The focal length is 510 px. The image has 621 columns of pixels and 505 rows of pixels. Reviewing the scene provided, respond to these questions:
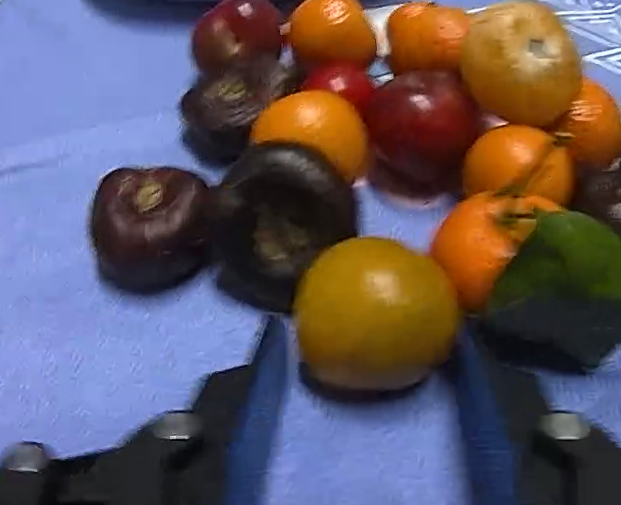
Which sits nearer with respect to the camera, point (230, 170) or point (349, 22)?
point (230, 170)

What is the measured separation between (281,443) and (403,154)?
9.6 cm

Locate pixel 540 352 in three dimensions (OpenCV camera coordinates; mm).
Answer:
(55, 25, 114)

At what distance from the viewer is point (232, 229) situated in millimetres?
131

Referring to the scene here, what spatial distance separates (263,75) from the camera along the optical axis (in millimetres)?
180

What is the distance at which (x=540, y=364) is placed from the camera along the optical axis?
0.115 metres

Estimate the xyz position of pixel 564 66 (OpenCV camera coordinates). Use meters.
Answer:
(0.079, -0.058, 0.138)

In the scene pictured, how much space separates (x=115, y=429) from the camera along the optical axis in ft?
0.388

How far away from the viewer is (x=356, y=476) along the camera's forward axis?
0.107 m

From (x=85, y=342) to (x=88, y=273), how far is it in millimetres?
25

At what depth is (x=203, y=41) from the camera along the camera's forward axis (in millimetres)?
192

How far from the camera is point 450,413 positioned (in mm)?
115

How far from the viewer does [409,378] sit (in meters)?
0.109

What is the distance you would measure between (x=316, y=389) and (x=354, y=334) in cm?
2.7

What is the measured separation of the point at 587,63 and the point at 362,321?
8.98 inches

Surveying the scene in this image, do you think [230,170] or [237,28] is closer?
[230,170]

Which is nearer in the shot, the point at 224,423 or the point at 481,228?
the point at 224,423
